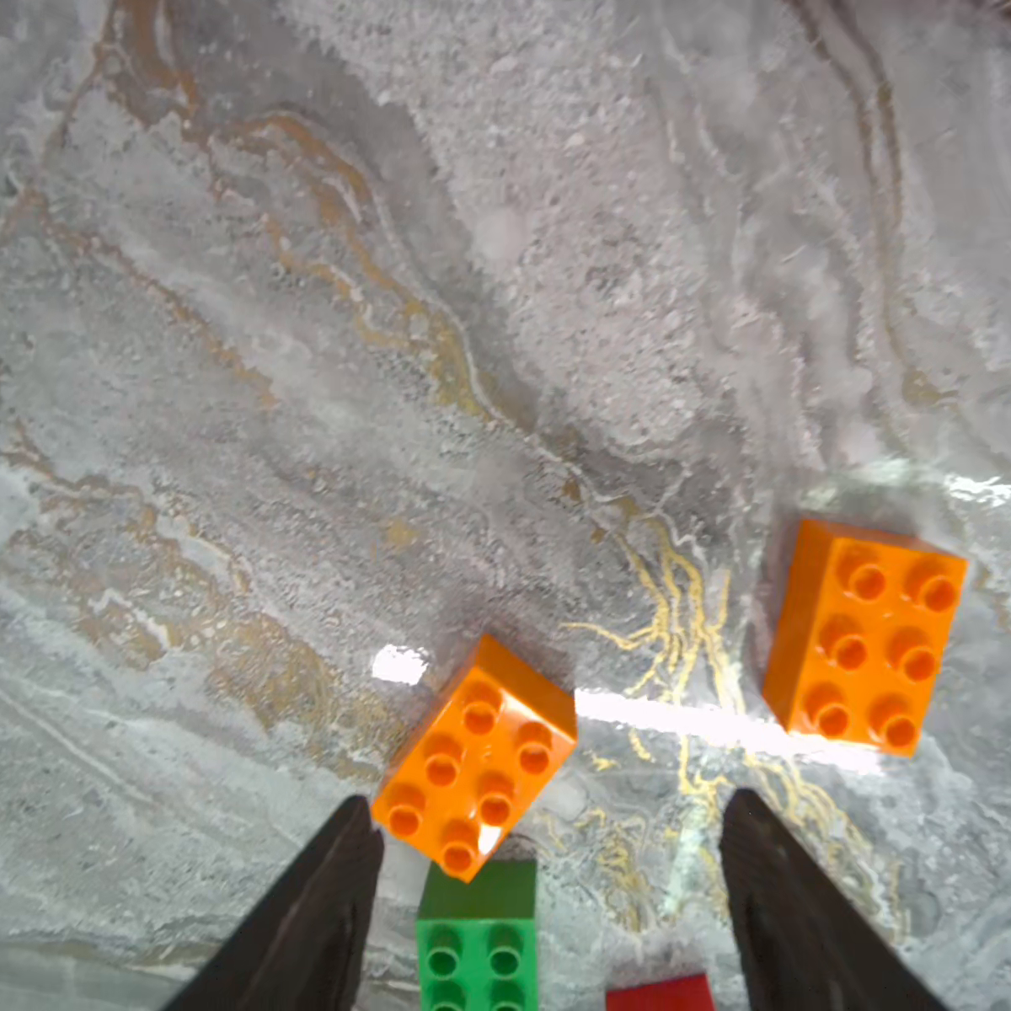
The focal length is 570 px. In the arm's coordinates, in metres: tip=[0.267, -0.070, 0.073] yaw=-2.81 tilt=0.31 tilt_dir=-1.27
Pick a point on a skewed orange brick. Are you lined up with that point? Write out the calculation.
Skewed orange brick: at (474, 758)
Where the gripper would land: (551, 656)
Error right in the image: about -0.019 m
Error up in the image: about -0.017 m
Image right, in the arm's axes = (cos(yaw), sin(yaw)) = (cos(-2.81), sin(-2.81)) = (-0.946, -0.326)
Image up, in the arm's axes = (-sin(yaw), cos(yaw)) = (0.326, -0.946)
Move = error right * image right + error up * image up = -0.019 * (-0.946, -0.326) + (-0.017) * (0.326, -0.946) = (0.012, 0.022) m
Target = tip + move = (0.267, -0.070) + (0.012, 0.022) = (0.279, -0.048) m
Distance to move = sqrt(0.012^2 + 0.022^2) = 0.025 m
Lined up (within 0.02 m)? 0.025 >= 0.02, so no
